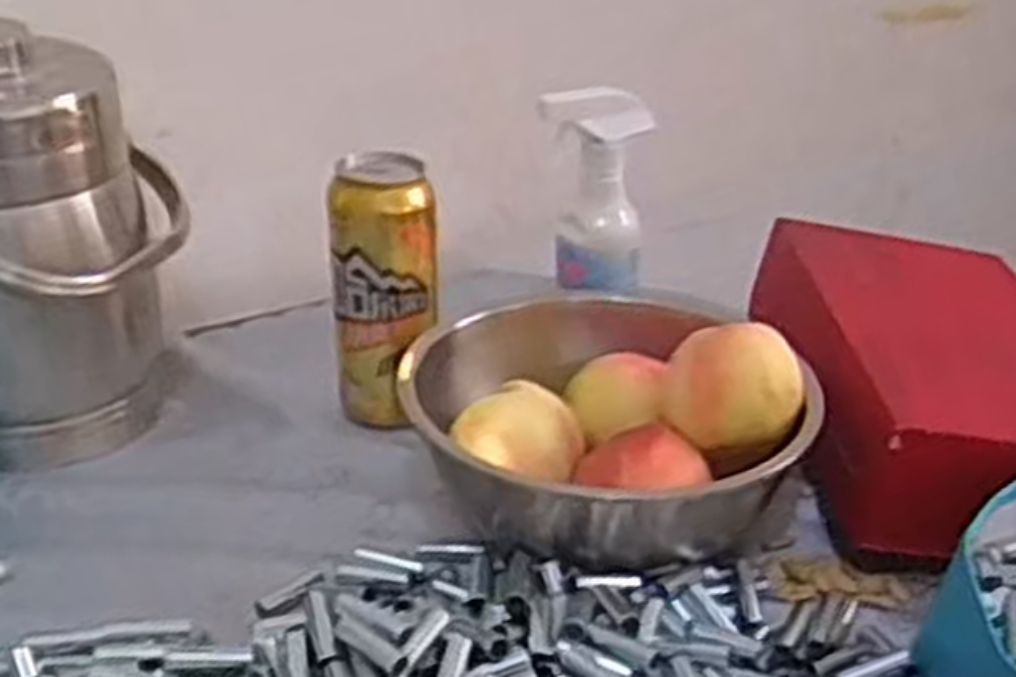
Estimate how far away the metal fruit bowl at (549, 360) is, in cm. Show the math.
Opposite edges: (402, 410), (822, 410)
Real size ≈ 24.4 cm
Size in the image = 822 - 402 = 420 px
Focal length ≈ 1290 px
Distance from the camera = focal length * real size / size in the image = 1290 * 24.4 / 420 = 74.9 cm
